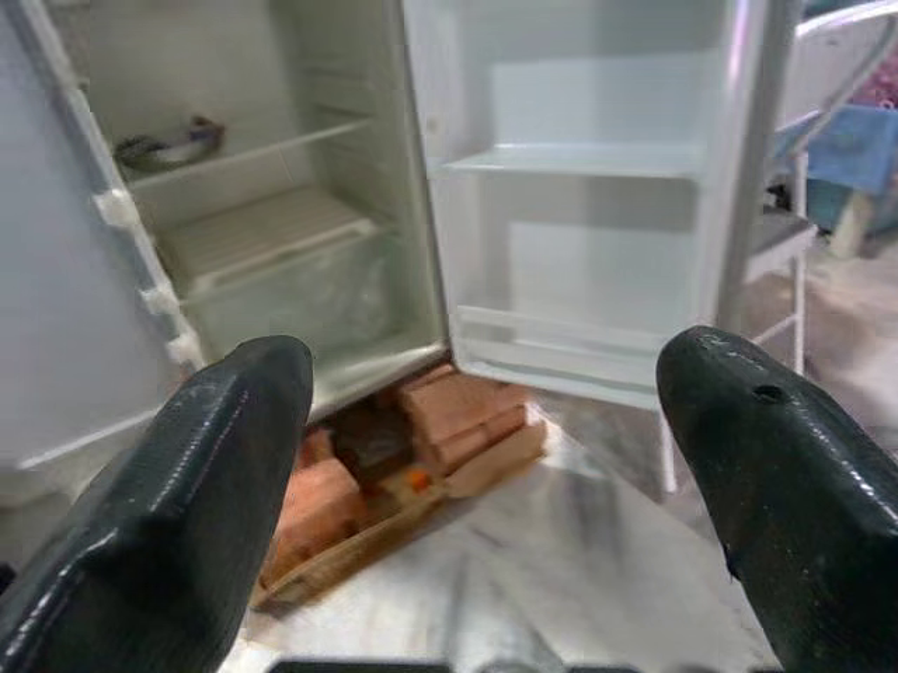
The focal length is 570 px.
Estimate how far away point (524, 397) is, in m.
1.020
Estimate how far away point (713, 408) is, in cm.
8.3
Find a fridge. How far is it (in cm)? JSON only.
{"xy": [438, 132], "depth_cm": 69.6}
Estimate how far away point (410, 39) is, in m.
0.637
